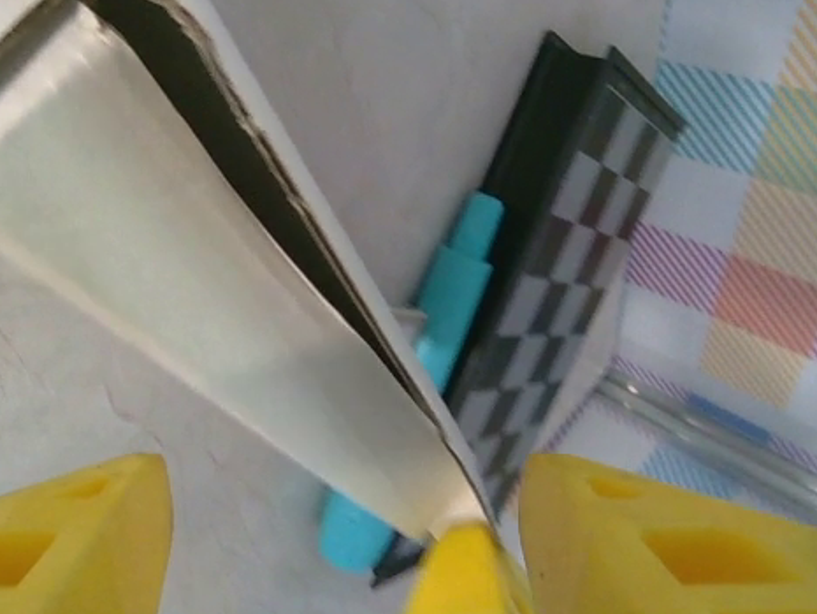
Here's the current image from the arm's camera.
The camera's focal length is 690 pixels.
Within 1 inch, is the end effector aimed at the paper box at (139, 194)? no
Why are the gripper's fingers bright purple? They're yellow, not purple.
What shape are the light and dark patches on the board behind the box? Four-sided, like squares
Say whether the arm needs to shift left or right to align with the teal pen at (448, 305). right
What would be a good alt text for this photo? A gripper is at a pale box, with a pen and a game board lying behind it.
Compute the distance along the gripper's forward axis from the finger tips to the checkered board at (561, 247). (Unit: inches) 12.5 inches
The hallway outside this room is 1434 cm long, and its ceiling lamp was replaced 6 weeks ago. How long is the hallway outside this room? The hallway is 1434 cm long.
